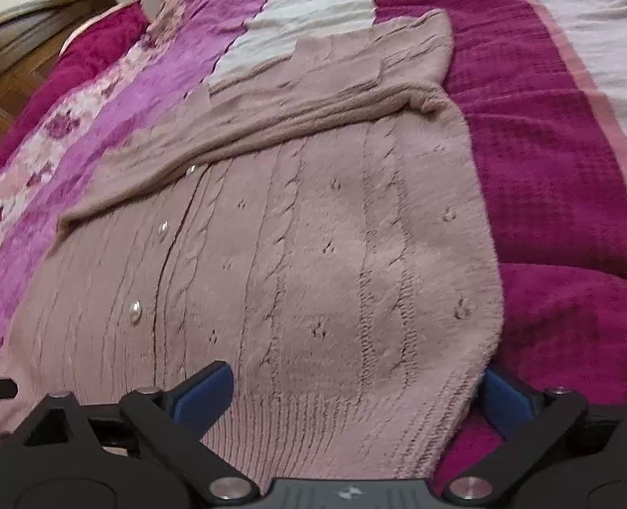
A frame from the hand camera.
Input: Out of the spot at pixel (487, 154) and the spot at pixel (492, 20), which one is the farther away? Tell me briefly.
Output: The spot at pixel (492, 20) is deeper.
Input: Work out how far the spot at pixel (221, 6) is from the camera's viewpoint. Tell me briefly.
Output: I'd estimate 92.4 centimetres.
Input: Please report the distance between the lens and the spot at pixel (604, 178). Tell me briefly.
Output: The camera is 16.3 centimetres from the spot at pixel (604, 178).
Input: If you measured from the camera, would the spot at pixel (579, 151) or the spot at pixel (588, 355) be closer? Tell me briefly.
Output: Going with the spot at pixel (588, 355).
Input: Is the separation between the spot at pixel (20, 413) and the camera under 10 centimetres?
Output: No
